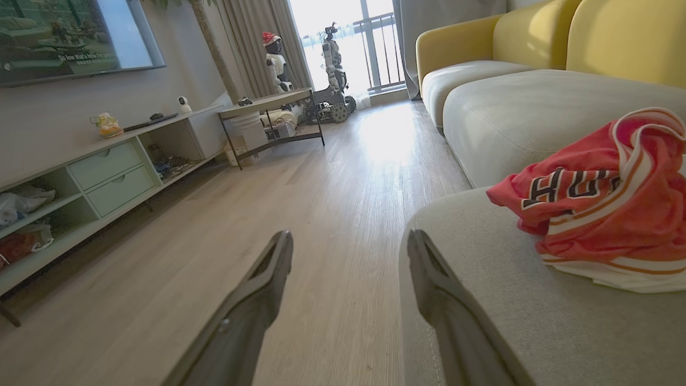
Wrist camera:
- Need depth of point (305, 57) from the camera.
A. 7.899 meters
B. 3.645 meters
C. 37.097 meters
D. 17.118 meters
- B.
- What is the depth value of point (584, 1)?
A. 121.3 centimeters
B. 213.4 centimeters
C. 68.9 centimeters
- A.
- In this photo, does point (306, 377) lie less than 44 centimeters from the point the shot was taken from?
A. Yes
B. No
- B.
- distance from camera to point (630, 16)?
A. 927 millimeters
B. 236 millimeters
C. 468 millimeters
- A.
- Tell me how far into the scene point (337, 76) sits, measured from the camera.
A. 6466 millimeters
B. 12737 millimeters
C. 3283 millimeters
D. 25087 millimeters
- C.
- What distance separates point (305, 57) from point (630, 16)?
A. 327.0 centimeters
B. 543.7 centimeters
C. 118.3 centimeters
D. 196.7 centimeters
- A.
